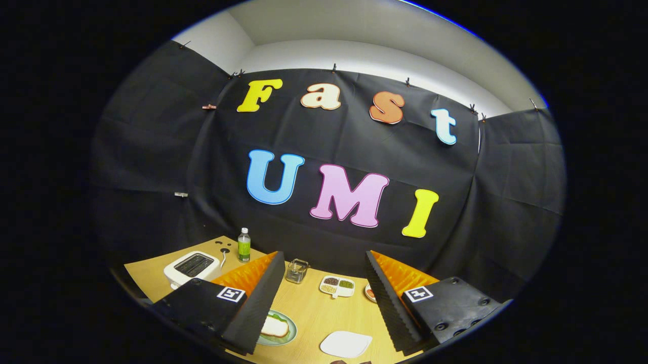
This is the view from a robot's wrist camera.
Question: Could you estimate how far the green bottle located at (244, 244) is from the camera? Tell me briefly.
Answer: Somewhere near 64.5 centimetres.

Question: How far from the green bottle located at (244, 244) is the spot at pixel (367, 130)? Tell me briefly.
Answer: Around 87.2 centimetres, point to point.

Question: So how far away from us is the spot at pixel (390, 157) in this picture? Tell me briefly.
Answer: Roughly 77.3 centimetres.

Question: What's the camera depth reading for the spot at pixel (262, 75)? Tell me briefly.
Answer: The depth is 87.8 centimetres.

Question: The spot at pixel (372, 211) is how far from the camera? Tell me briefly.
Answer: That's 77.5 centimetres.

